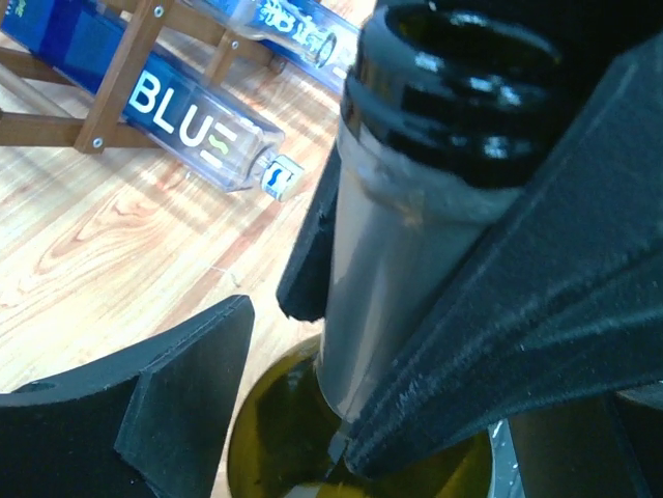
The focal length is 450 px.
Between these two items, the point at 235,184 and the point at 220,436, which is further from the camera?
the point at 235,184

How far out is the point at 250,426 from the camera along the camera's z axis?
0.384 ft

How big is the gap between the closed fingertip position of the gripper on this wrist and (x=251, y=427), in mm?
53

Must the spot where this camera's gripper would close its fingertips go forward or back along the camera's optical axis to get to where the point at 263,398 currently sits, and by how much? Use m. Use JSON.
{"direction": "back", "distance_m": 0.032}

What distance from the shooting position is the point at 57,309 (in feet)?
1.221

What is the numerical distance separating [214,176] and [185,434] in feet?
0.926

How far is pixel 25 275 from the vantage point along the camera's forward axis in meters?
0.380

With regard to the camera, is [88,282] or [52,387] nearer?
[52,387]

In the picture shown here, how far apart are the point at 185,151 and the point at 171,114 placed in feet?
0.100

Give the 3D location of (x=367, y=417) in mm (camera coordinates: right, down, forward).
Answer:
(6, 26, 69)

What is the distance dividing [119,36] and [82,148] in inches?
4.28

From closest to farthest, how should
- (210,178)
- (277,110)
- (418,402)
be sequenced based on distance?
1. (418,402)
2. (210,178)
3. (277,110)

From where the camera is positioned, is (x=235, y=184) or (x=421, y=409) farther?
(x=235, y=184)

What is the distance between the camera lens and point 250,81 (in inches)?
20.04

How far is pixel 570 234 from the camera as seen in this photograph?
42 millimetres

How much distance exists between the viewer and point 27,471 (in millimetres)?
61

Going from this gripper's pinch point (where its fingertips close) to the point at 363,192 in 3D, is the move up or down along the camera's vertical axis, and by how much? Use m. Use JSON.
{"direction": "up", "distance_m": 0.027}

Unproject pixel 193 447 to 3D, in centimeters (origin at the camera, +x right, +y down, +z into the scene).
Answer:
(-3.2, 4.7, 10.8)

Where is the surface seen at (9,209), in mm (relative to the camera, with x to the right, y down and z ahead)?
(-271, -34, 402)

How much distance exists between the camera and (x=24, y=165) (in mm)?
422

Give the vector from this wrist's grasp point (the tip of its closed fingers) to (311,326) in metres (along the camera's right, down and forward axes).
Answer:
(-0.030, 0.048, 0.249)

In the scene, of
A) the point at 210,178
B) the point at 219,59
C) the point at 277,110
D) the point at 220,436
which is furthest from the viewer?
the point at 277,110

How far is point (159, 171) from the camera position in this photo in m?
0.441

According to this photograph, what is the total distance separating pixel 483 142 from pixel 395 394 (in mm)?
37

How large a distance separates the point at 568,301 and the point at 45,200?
0.460 m

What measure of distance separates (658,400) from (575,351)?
0.099 feet

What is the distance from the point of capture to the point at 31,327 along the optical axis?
1.192 ft
